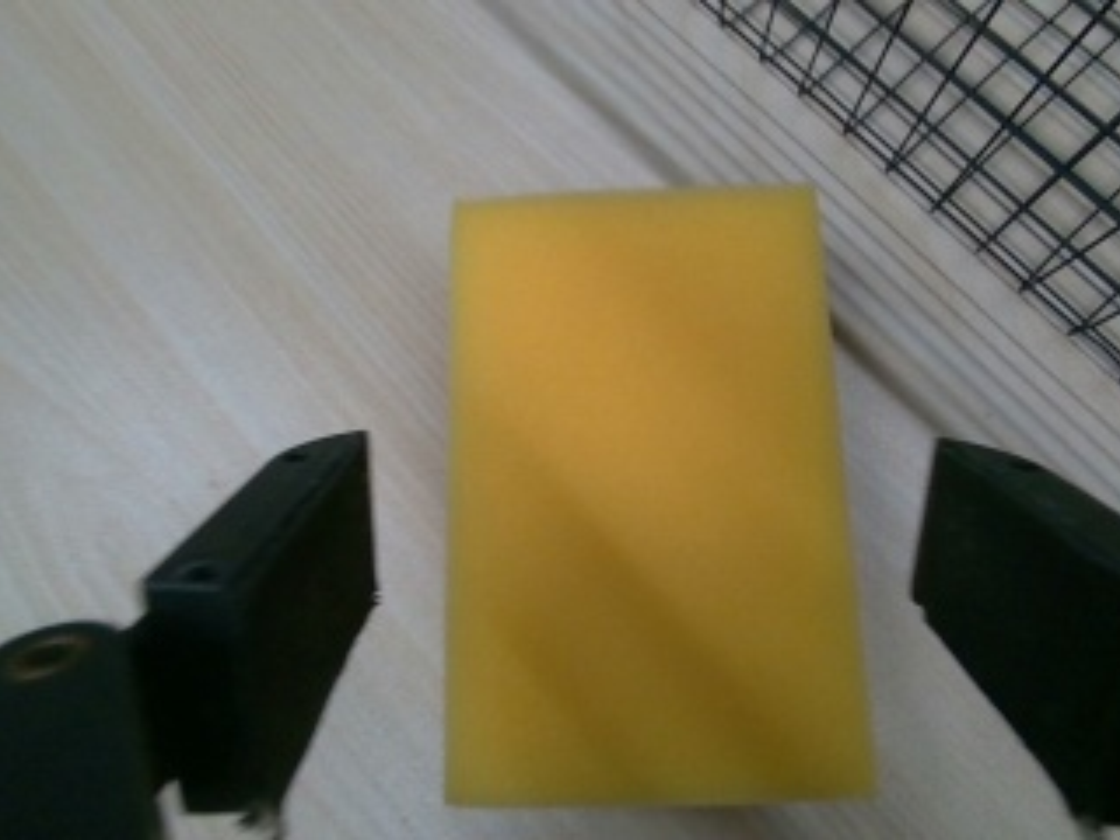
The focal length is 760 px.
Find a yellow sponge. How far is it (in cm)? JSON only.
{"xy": [656, 670], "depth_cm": 12.5}
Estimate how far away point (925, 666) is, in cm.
15.1
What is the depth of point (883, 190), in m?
0.17
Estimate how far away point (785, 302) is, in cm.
13.5
